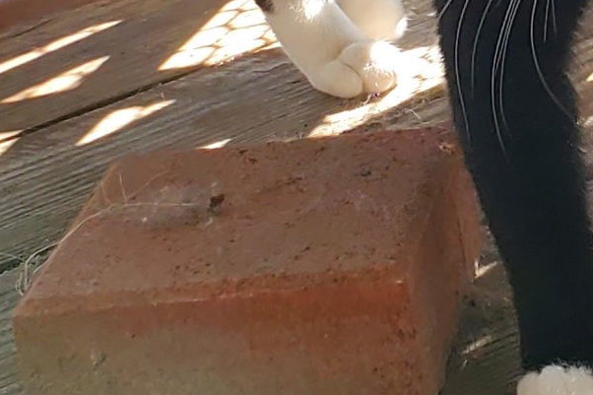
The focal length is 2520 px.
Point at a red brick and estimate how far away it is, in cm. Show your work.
Position in the image: (253, 291)
Edges: (21, 357), (478, 228)
Size in pixels = sqrt((478 - 21)^2 + (357 - 228)^2) = 475 px
Actual size ≈ 17.3 cm
Depth = focal length * actual size / size in pixels = 2520 * 17.3 / 475 = 91.8 cm
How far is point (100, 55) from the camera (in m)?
1.273
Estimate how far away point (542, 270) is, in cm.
91.3
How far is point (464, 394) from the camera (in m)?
0.933
